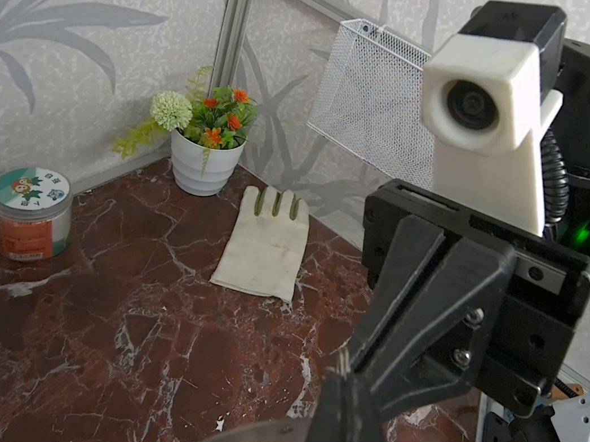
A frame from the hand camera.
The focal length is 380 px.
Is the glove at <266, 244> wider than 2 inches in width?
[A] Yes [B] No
A

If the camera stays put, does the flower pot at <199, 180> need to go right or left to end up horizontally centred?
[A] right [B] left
A

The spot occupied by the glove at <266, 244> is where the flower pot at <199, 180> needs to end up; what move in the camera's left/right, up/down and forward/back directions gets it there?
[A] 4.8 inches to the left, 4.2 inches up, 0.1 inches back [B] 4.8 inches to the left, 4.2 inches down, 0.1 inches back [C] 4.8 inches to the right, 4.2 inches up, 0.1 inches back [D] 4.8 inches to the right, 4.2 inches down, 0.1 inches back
D

